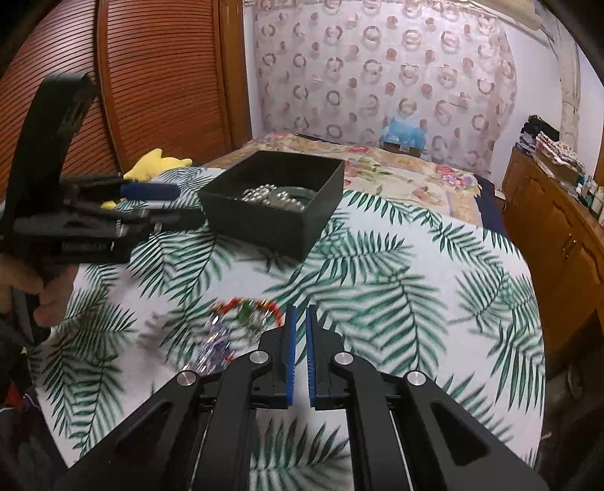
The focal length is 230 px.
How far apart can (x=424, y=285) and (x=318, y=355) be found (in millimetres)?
159

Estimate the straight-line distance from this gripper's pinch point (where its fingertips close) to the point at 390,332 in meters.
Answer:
0.08

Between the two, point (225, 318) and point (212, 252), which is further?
point (212, 252)

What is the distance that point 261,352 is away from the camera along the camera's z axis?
80 millimetres

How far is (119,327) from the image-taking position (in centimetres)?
17.3

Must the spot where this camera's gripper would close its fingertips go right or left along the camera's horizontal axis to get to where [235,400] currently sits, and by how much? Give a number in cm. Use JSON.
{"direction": "left", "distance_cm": 2.0}

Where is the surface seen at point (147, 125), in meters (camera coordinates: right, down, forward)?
(-0.687, -0.582, 0.758)

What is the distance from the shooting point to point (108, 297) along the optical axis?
199 millimetres

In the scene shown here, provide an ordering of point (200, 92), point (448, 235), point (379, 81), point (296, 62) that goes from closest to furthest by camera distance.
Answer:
point (448, 235), point (200, 92), point (379, 81), point (296, 62)

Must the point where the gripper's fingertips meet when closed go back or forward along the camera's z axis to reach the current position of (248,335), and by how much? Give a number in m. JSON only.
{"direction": "forward", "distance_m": 0.044}

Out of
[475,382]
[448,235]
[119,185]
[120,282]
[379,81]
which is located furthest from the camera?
[379,81]

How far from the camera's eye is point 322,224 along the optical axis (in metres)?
0.25

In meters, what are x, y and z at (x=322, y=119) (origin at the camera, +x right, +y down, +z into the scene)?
(0.203, -1.233, 1.852)

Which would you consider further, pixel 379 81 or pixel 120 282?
pixel 379 81

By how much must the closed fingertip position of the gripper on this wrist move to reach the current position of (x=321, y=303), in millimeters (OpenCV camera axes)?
(16, 4, 63)

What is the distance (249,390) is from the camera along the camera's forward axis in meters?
0.06

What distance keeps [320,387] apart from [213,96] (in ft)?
4.71

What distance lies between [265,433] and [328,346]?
0.302 ft

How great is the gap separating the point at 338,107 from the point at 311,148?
0.83m

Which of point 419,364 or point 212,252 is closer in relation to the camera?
point 419,364

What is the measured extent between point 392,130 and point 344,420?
2.03m

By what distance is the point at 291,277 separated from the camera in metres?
0.21

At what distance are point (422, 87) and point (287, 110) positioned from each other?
1.26 m

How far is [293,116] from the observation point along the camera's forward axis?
1.95 meters

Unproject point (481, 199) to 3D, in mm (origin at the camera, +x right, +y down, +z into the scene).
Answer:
(907, -277, 879)

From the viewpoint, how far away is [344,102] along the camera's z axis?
1667mm

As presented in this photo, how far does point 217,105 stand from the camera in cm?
108.2
